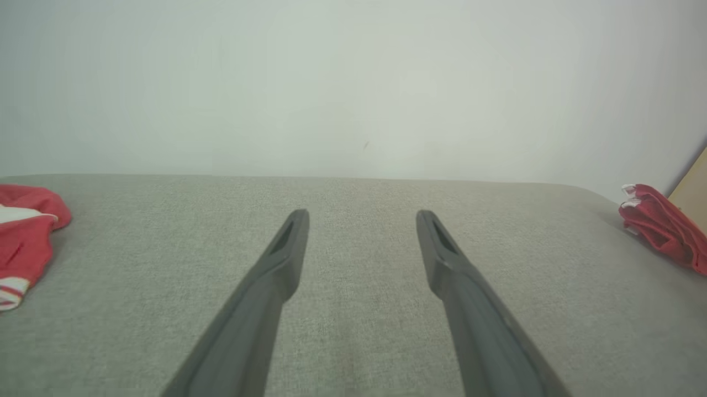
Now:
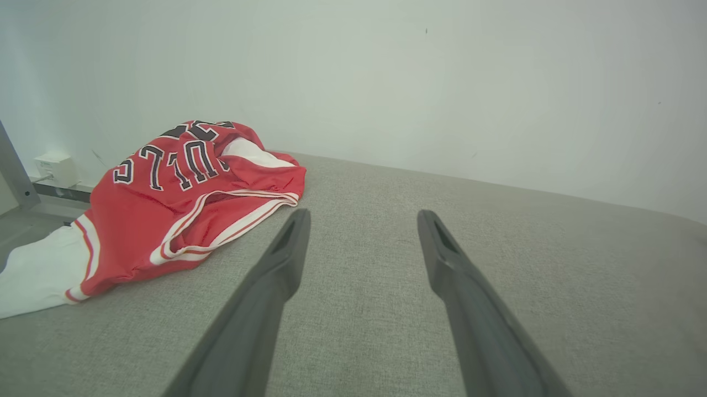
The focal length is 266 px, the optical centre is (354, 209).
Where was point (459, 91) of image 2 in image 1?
[336, 71]
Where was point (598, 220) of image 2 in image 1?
[498, 221]
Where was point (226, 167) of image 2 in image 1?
out of view
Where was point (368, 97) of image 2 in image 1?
[216, 79]
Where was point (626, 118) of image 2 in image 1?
[508, 100]
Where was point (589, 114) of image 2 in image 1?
[475, 97]
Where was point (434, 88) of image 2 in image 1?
[305, 67]
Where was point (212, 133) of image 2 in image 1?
out of view
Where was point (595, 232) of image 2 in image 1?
[499, 240]
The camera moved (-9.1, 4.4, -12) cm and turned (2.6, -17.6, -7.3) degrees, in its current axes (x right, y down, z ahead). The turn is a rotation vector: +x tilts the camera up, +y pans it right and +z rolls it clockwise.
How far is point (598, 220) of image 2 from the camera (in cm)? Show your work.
In image 1: (498, 221)
Lens distortion: too large to triangulate
Estimated depth ≈ 40.2 cm
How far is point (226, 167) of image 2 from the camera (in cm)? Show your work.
In image 1: out of view, so can't triangulate
Estimated depth ≈ 33.8 cm
